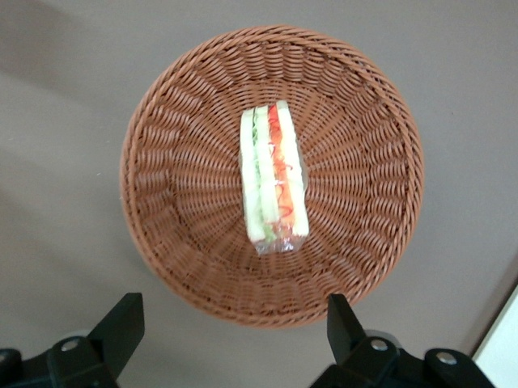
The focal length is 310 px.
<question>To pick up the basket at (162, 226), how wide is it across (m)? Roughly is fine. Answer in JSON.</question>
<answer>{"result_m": 0.29}</answer>
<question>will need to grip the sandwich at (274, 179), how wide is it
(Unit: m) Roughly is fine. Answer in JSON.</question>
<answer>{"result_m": 0.05}</answer>
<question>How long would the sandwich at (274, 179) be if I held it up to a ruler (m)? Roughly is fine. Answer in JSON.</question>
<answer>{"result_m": 0.13}</answer>
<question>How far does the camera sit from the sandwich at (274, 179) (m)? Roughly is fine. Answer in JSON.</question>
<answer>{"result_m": 0.26}</answer>
